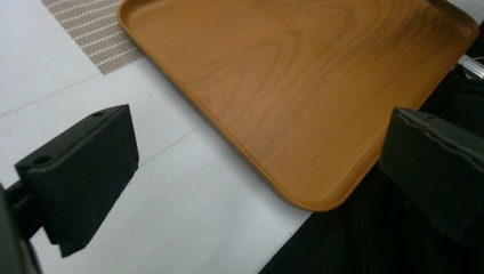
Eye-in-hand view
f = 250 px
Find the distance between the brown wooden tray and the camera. About 23.2 cm.
